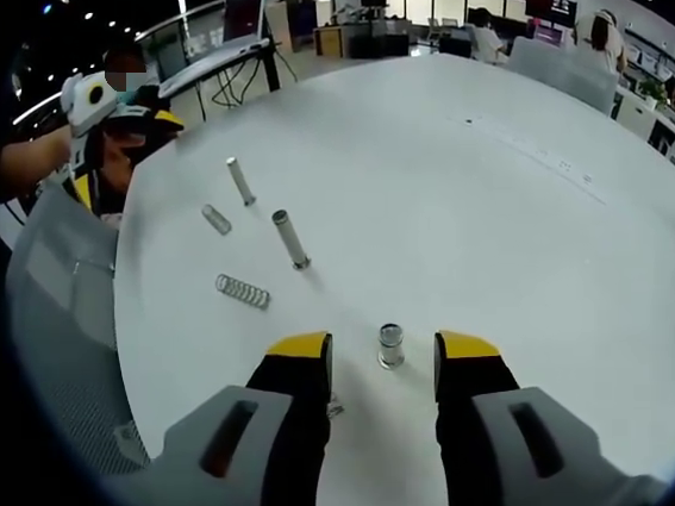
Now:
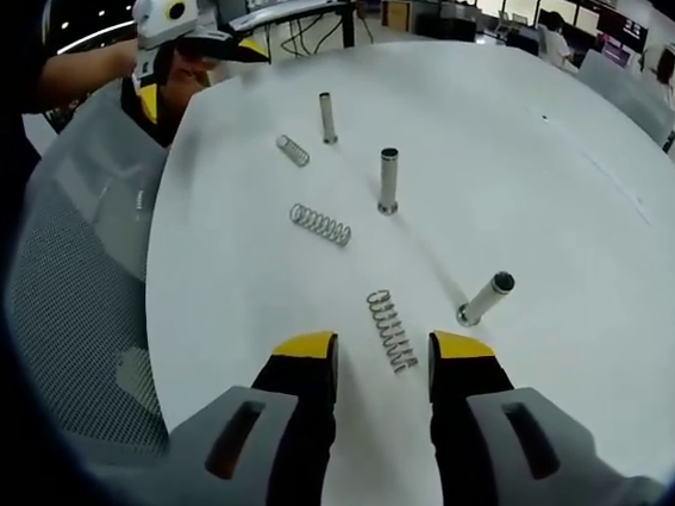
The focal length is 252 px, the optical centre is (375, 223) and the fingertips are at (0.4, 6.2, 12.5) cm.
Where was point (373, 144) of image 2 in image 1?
[292, 196]
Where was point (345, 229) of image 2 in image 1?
[264, 292]
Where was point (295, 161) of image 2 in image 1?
[219, 229]
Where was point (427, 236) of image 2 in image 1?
[341, 284]
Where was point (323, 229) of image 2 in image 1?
[246, 295]
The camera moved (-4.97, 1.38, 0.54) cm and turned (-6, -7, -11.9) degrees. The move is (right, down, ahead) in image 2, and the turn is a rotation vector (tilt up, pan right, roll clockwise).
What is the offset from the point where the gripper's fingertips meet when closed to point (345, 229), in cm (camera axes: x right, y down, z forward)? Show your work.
Match in image 1: (264, 292)
Lens distortion: too large to triangulate
Estimated depth ~ 18.5 cm
Right of the camera = (x - centre x) * depth / focal length = (345 - 375) * 18.5 / 252 = -2.2 cm
Down from the camera = (y - centre y) * depth / focal length = (229 - 223) * 18.5 / 252 = 0.4 cm
From the fingertips = (right, down, depth) - fingertips = (-2.2, 0.4, 18.5) - (0.4, 6.2, 12.5) = (-2.6, -5.8, 6.0) cm
Is that point where the fingertips would close? no
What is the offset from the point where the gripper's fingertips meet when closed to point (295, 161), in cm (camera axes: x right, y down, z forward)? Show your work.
Match in image 1: (219, 229)
Lens distortion: too large to triangulate
Estimated depth ~ 24.1 cm
Right of the camera ~ -8.1 cm
Down from the camera ~ -6.3 cm
From the fingertips = (right, down, depth) - fingertips = (-8.1, -6.3, 24.1) - (0.4, 6.2, 12.5) = (-8.5, -12.5, 11.6) cm
Is that point where the fingertips would close? no
